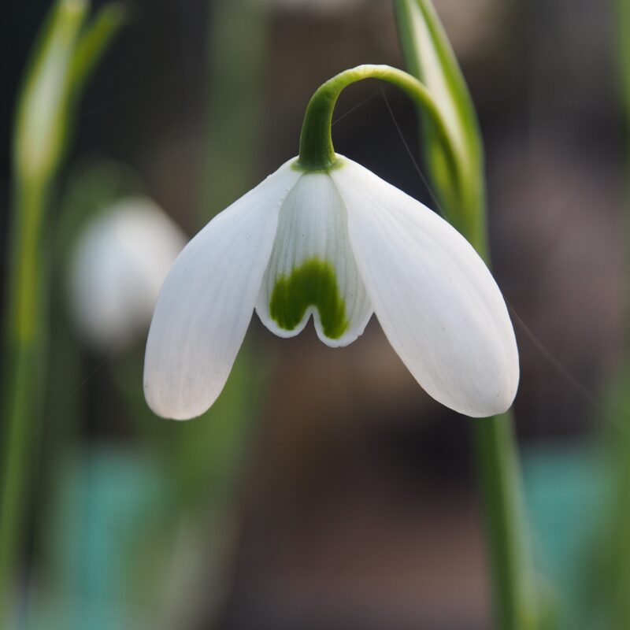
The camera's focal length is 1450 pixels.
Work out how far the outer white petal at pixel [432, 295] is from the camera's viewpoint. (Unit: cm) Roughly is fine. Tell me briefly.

The distance from the camera to the outer white petal at pixel [432, 295] is 8cm.

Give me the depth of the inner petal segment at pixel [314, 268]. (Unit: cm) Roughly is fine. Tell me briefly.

The inner petal segment at pixel [314, 268] is at a depth of 9cm.

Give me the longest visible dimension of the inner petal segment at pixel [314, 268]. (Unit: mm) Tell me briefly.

The longest visible dimension of the inner petal segment at pixel [314, 268] is 10mm.

